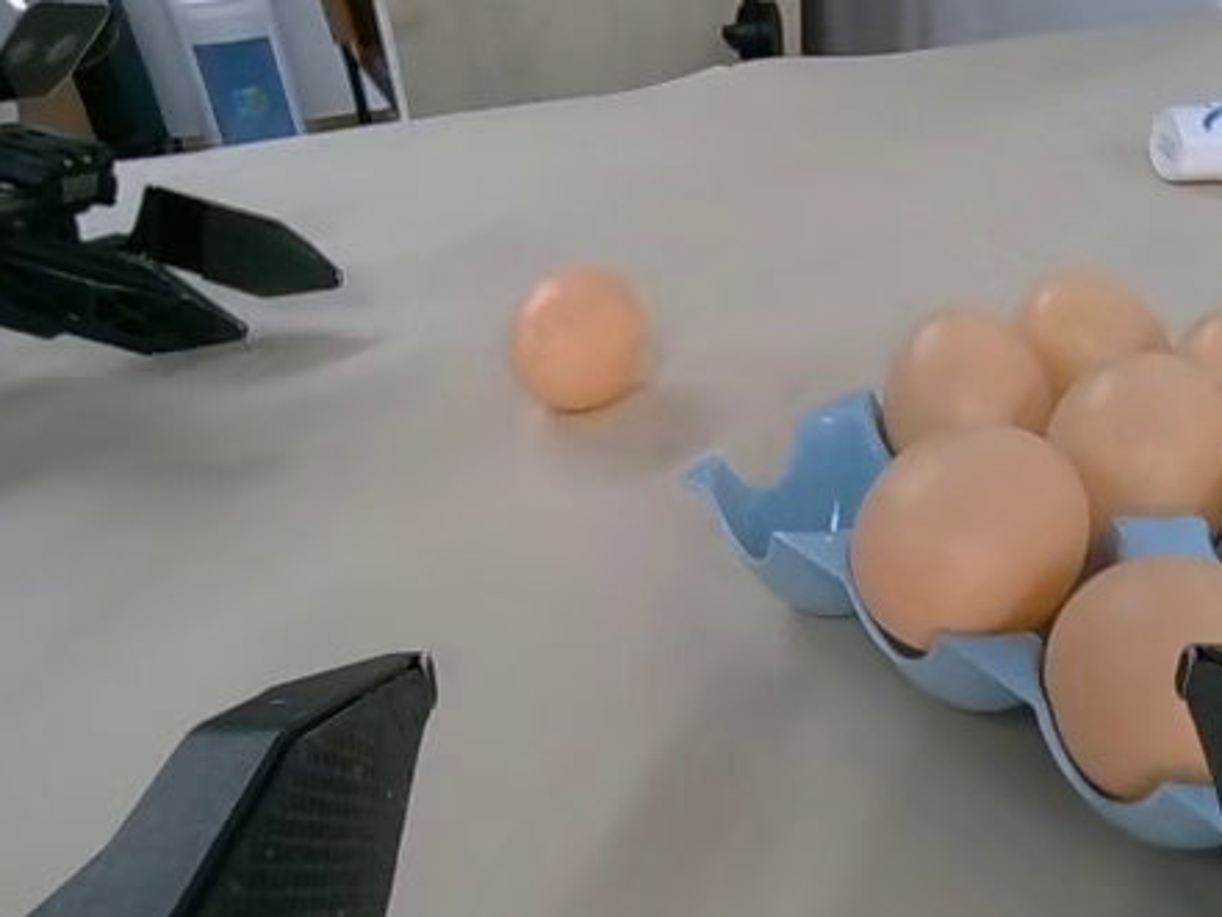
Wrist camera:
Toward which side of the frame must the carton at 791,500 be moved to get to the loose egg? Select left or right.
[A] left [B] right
A
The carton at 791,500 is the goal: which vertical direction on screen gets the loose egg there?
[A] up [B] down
B
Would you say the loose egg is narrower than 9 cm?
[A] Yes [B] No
A
